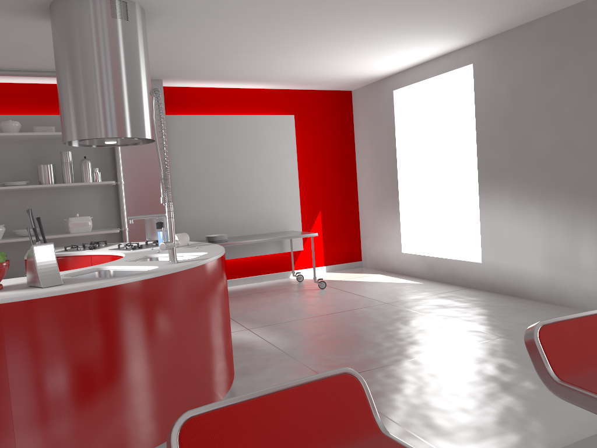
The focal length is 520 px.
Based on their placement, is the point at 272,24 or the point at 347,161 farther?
the point at 347,161

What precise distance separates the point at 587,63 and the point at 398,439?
4330 mm

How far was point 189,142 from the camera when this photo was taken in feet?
20.5

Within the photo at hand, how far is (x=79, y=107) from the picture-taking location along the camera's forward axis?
3.48m

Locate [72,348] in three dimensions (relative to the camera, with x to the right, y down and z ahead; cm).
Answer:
(-91, 50, 209)

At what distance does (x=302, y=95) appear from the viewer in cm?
721

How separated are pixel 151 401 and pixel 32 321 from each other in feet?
2.12

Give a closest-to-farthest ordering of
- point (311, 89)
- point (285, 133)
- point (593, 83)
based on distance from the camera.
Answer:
point (593, 83)
point (285, 133)
point (311, 89)

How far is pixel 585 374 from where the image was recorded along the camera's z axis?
3.93 feet

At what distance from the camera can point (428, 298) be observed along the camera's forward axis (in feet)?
17.6

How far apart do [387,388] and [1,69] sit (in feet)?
15.6

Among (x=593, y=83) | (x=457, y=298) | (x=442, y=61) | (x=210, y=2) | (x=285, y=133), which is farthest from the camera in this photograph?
(x=285, y=133)

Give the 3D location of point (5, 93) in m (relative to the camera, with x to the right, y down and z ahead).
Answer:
(-3.22, -1.44, 5.68)

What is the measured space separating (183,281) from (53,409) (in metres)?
0.77

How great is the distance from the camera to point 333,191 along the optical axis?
24.5 ft

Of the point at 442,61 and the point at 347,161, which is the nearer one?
the point at 442,61

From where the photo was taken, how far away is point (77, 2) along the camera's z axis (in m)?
3.43

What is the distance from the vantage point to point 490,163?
5.30m

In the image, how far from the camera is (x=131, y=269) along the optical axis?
2665 millimetres

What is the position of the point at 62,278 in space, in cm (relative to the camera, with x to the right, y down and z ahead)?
(-108, 25, 238)

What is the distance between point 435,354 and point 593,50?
2.80 metres

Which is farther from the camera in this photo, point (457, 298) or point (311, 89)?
point (311, 89)

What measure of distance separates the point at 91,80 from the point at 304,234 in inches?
127
